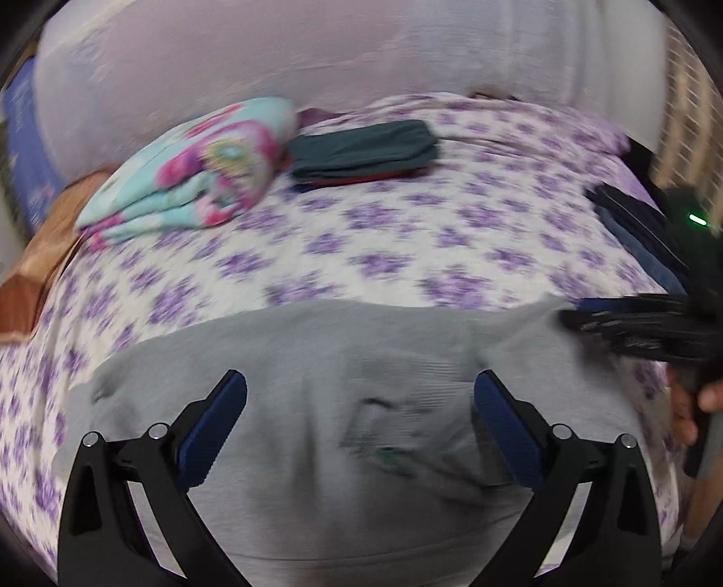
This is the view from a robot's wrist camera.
Which sits in front relative to the camera, the point at (137, 387) or the folded quilt @ (198, 176)?
Answer: The point at (137, 387), by the look of it.
Distance of the bed @ (406, 252) from the lens in inches? Round it.
Answer: Roughly 13 inches.
what depth is the pants @ (343, 406) at
Answer in inches. Round it.
Answer: Roughly 8 inches from the viewpoint.
quick check: the point at (414, 103) or the point at (209, 411) closer to cam?
Answer: the point at (209, 411)
